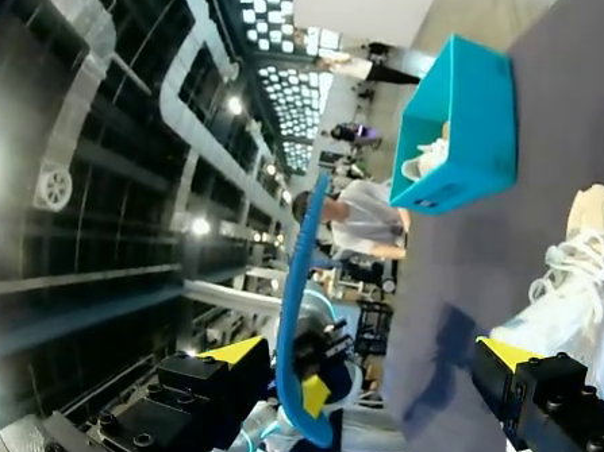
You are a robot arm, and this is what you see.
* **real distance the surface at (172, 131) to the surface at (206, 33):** 8 feet
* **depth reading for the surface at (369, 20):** 15 feet
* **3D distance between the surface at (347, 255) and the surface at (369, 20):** 15 feet
